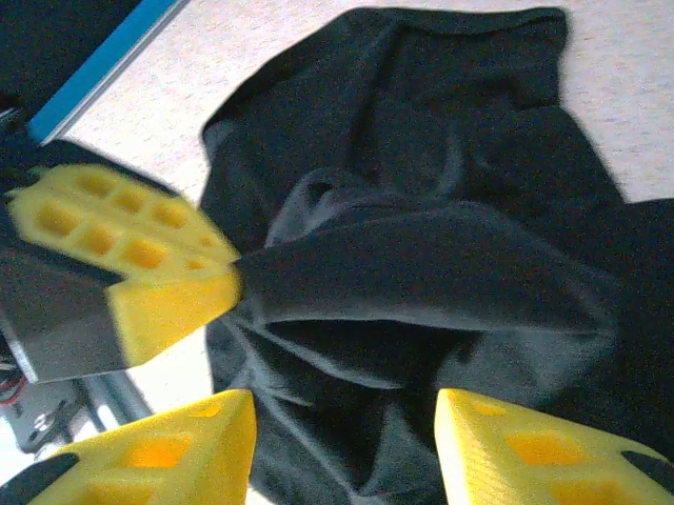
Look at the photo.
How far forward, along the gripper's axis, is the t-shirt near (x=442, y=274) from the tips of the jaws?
3.3 cm.
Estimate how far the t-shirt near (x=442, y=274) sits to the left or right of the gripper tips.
Right by 2.8 cm.
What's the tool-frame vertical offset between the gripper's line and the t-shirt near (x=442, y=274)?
Up by 1.7 cm.
